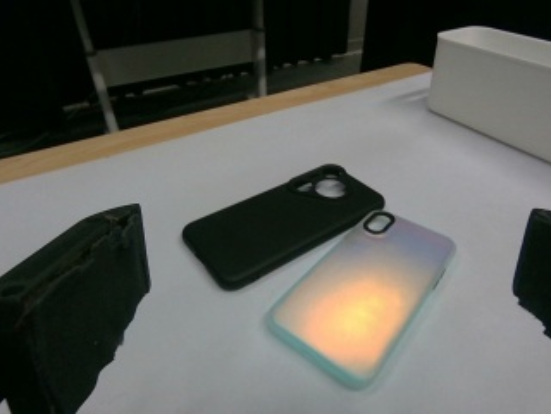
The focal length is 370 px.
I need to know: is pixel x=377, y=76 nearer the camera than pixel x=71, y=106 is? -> yes
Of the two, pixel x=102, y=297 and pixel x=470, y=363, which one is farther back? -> Checking pixel x=102, y=297 against pixel x=470, y=363, the farther from the camera turns out to be pixel x=470, y=363.
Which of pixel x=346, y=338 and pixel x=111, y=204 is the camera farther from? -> For pixel x=346, y=338 versus pixel x=111, y=204, the deeper object is pixel x=111, y=204.
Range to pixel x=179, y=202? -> As far as I can tell, pixel x=179, y=202 is 33.4 cm from the camera.
